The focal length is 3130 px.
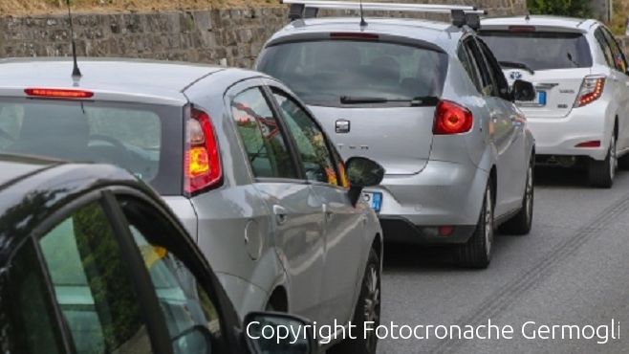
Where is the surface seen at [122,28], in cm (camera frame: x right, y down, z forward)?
(-215, -167, 3522)

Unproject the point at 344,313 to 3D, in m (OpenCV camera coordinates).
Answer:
(0.14, 0.64, 14.73)

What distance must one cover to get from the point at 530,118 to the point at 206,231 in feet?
70.3

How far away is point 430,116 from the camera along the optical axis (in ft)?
69.0

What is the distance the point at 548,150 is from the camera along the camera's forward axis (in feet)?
107

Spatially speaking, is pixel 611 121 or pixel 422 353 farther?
pixel 611 121

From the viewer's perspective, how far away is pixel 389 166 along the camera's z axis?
20919mm

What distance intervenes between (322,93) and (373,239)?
213 inches

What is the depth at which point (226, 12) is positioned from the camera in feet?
136

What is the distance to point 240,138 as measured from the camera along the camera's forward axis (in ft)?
40.7

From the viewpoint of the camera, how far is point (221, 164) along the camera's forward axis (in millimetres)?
11917

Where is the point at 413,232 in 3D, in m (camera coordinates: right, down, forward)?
(0.67, 0.38, 21.28)

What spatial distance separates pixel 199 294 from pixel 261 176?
4.78 m

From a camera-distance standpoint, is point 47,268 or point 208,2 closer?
point 47,268

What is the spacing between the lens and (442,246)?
77.3ft

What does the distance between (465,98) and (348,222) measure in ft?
22.6

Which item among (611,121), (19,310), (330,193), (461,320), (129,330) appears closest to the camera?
(19,310)

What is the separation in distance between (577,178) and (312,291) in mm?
21593

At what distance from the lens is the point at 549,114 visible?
32474 millimetres

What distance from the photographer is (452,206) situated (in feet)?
69.6

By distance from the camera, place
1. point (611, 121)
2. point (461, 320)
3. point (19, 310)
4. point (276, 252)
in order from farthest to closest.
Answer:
1. point (611, 121)
2. point (461, 320)
3. point (276, 252)
4. point (19, 310)

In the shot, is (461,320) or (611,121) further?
(611,121)

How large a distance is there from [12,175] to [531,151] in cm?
2053
